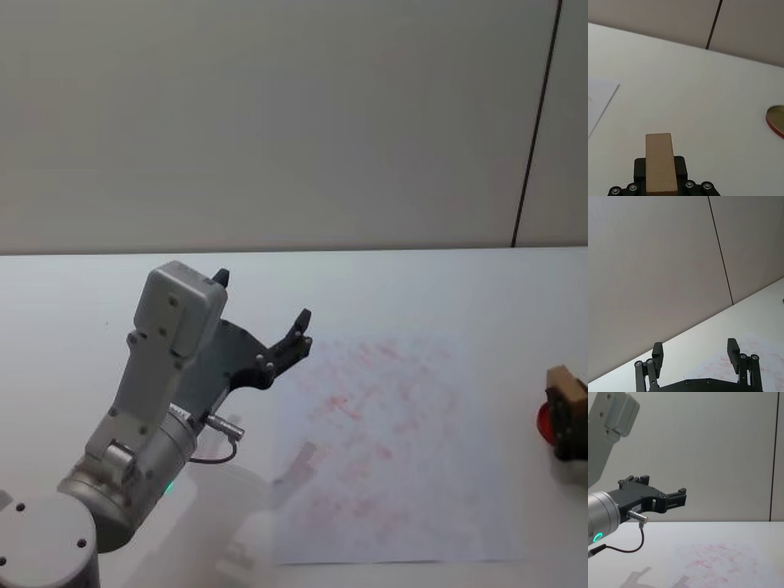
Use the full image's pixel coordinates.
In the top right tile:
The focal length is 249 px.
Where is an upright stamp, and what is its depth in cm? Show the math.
Pixel: (659, 167)
Edges: (645, 175), (676, 173)
Span in the image = sqrt((676 - 645)^2 + (175 - 173)^2) = 31 px
Actual span ≈ 1.8 cm
Distance from the camera = focal length * actual span / span in the image = 249 * 1.8 / 31 = 14.5 cm
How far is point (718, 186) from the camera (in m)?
0.217
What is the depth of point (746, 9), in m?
0.417
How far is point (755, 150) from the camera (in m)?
0.261
